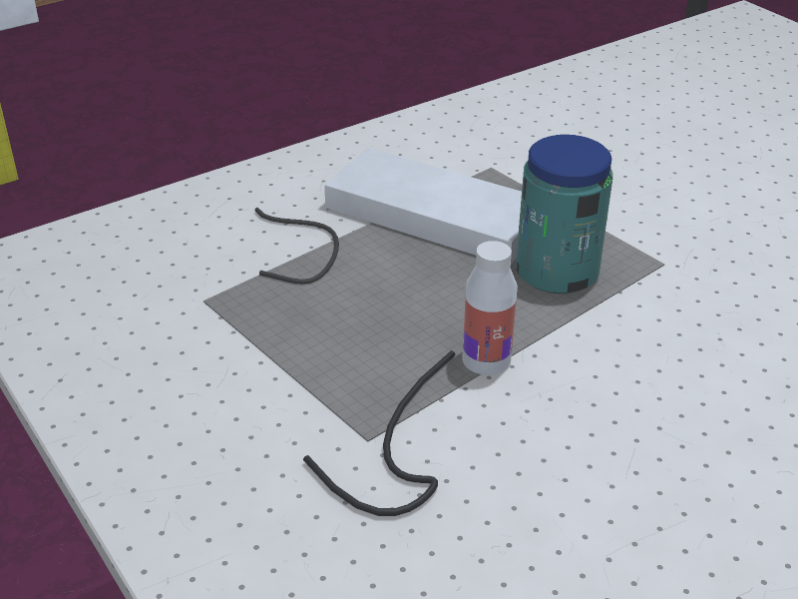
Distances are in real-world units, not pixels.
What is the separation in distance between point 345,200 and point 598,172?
0.995 ft

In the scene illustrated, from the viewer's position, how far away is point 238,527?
0.862 meters

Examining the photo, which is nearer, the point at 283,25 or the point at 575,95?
the point at 575,95

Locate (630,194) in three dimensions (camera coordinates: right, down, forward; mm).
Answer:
(264, -120, 1255)

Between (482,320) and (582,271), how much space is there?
0.163 m

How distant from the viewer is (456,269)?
1.135 meters

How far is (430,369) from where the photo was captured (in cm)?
100.1

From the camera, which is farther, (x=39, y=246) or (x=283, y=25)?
(x=283, y=25)

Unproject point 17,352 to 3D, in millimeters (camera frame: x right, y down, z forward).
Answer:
(-356, 50, 1029)

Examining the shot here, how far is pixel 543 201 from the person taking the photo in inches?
40.94

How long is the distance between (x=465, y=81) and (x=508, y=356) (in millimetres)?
2591

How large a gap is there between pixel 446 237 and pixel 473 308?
0.208 meters

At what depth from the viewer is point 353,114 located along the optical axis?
3306 millimetres

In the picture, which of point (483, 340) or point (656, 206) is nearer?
point (483, 340)

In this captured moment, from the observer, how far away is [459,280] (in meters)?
1.120

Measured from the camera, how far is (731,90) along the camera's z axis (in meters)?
1.462

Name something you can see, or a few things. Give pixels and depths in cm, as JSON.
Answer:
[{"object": "jar", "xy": [564, 213], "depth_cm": 103.8}]

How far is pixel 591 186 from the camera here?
102.9 centimetres
